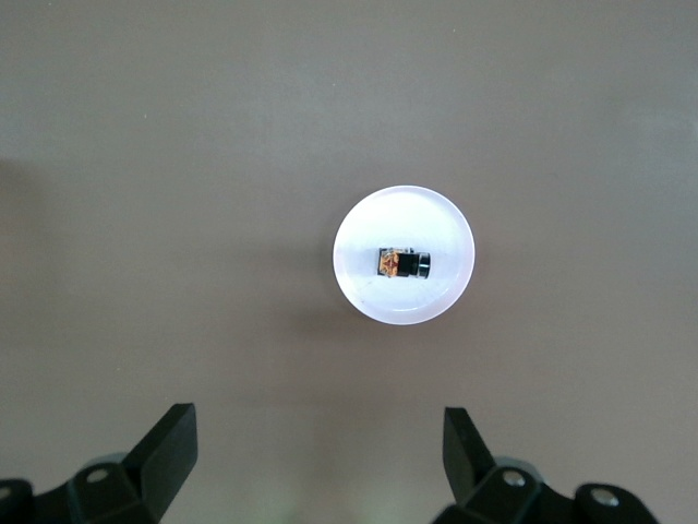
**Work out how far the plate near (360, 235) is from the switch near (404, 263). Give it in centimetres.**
6.9 centimetres

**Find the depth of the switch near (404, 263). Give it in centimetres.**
54.1 centimetres

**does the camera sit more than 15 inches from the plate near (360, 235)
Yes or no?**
Yes

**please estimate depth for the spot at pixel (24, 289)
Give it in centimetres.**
57.3 centimetres

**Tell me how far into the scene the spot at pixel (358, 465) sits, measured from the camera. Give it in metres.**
0.629 metres

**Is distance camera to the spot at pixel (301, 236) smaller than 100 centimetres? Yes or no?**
Yes

